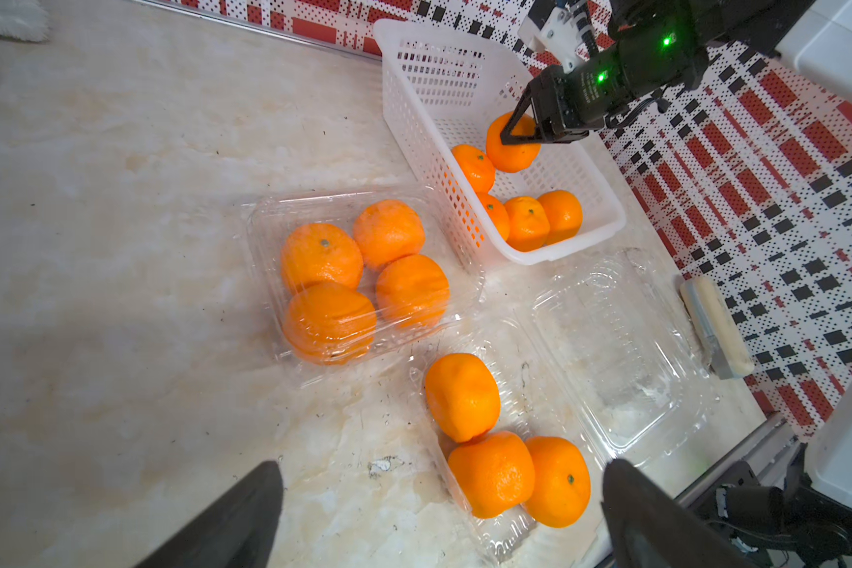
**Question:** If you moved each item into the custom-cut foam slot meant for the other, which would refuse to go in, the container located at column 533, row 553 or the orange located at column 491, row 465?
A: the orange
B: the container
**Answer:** B

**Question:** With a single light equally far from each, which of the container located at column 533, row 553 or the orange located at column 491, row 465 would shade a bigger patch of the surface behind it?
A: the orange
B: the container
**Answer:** B

